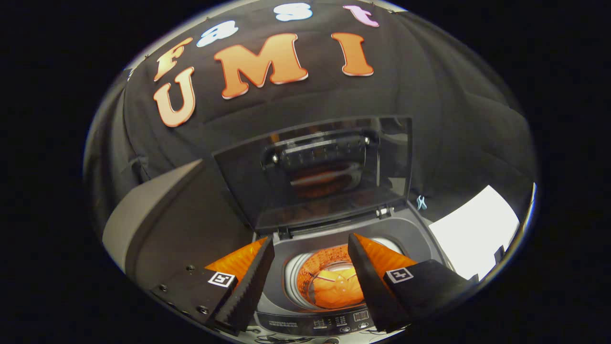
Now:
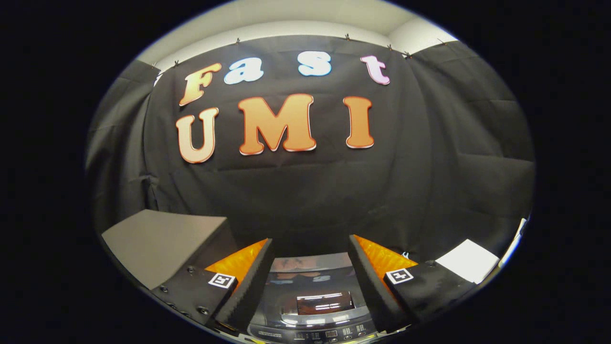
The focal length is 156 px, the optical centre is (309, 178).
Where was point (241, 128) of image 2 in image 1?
[221, 75]
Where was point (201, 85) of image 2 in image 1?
[174, 57]
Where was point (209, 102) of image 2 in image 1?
[183, 66]
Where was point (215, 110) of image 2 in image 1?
[191, 69]
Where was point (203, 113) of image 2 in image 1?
[178, 77]
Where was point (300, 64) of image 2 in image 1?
[277, 14]
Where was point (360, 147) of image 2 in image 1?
[359, 75]
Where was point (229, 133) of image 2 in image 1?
[208, 83]
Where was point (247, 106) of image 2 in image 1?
[224, 55]
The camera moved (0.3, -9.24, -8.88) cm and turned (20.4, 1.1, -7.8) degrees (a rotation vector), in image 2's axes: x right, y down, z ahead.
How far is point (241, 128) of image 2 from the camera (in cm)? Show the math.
Match in image 1: (221, 75)
Lens distortion: too large to triangulate
Estimated depth ≈ 69.0 cm
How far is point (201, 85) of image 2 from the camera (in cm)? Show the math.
Match in image 1: (174, 57)
Lens distortion: too large to triangulate
Estimated depth ≈ 61.7 cm
